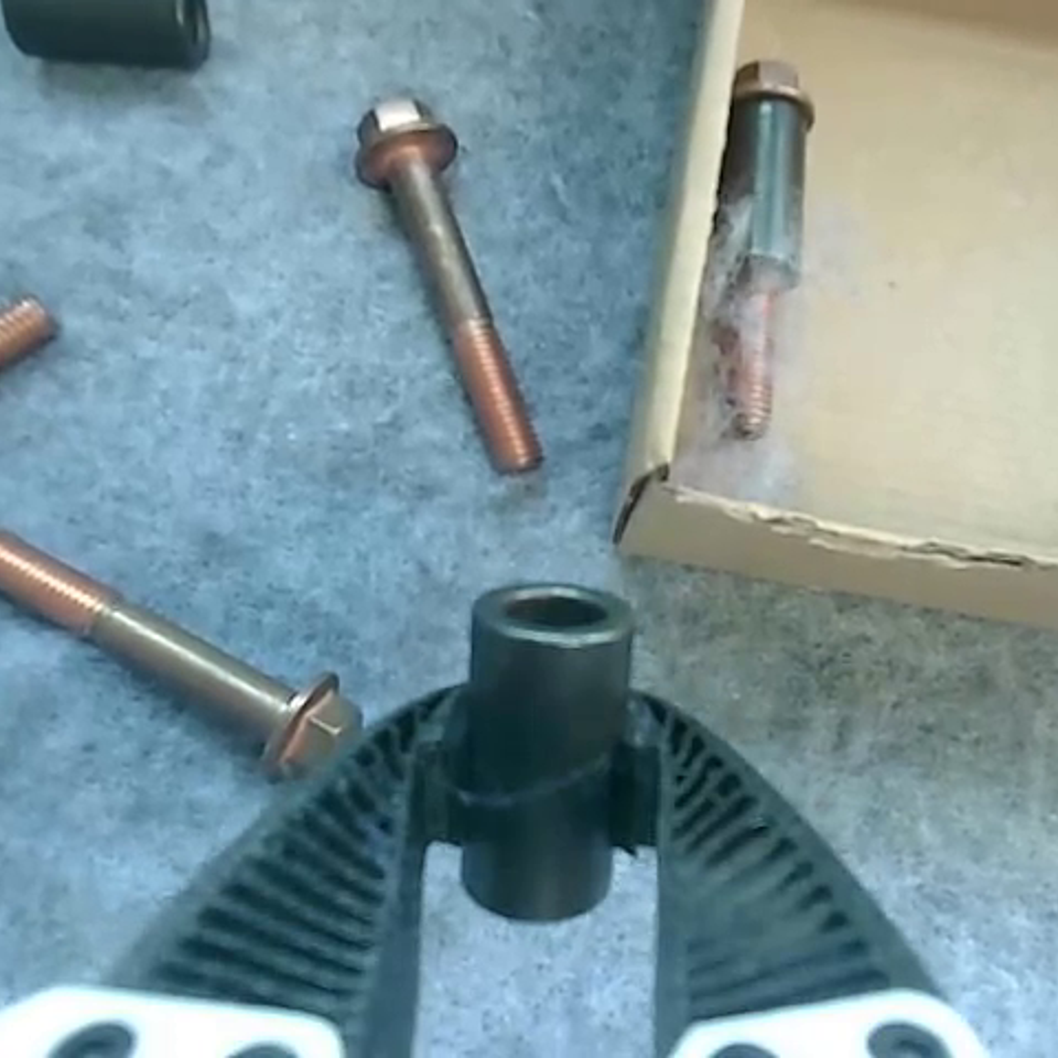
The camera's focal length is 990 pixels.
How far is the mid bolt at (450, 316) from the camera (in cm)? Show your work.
Real span ≈ 7.1 cm
Edges: (391, 99), (490, 460)
Apparent span = √((490 - 391)² + (460 - 99)²) = 374 px
Depth = focal length · real span / apparent span = 990 · 7.1 / 374 = 18.8 cm
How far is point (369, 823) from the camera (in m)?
0.099
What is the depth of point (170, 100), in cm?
20.3
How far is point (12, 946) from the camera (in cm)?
16.4
